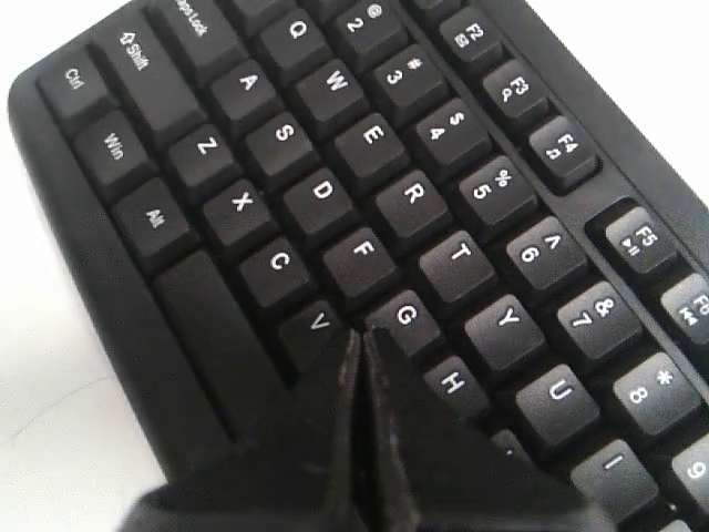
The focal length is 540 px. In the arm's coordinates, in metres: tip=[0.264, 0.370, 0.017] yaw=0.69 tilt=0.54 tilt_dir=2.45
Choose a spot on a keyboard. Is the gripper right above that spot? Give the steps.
Keyboard: at (264, 174)
Going straight down, the gripper lands at: (363, 393)
Offset right in the image ≈ -0.027 m
Offset up in the image ≈ 0.055 m
Image right, in the arm's axes = (cos(yaw), sin(yaw)) = (cos(0.69), sin(0.69)) = (0.771, 0.637)
Image up, in the arm's axes = (-sin(yaw), cos(yaw)) = (-0.637, 0.771)
Move = offset right × image right + offset up × image up = -0.027 × (0.771, 0.637) + 0.055 × (-0.637, 0.771) = (-0.056, 0.025) m
Goal = tip + move = (0.264, 0.370) + (-0.056, 0.025) = (0.208, 0.395) m
Distance to move = √((-0.056)² + 0.025²) = 0.061 m
Lined up (within 0.02 m)? 0.061 ≥ 0.02, so no
